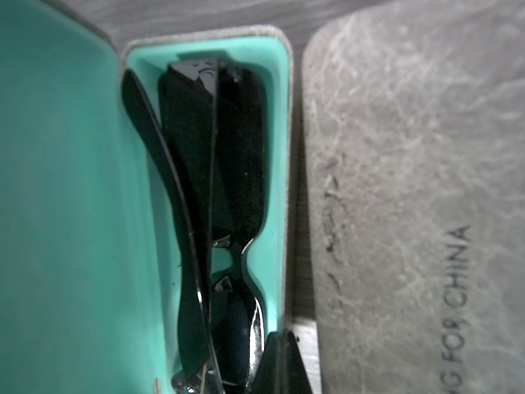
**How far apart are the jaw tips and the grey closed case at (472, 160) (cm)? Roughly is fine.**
Distance is 8 centimetres.

